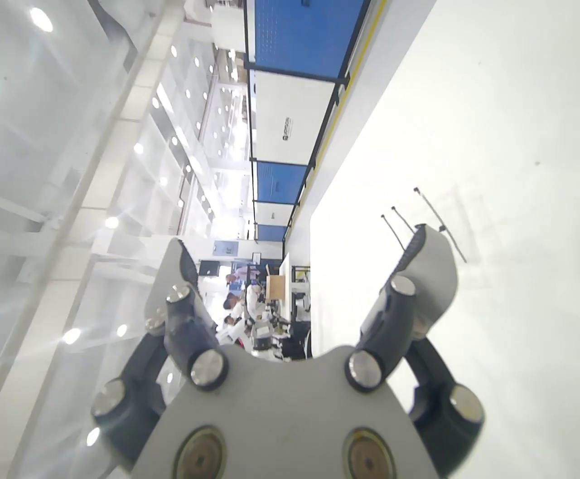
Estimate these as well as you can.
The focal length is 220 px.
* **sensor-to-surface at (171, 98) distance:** 13 feet
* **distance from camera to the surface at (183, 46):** 13 feet
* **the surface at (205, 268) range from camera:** 15 feet
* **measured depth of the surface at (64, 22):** 8 feet
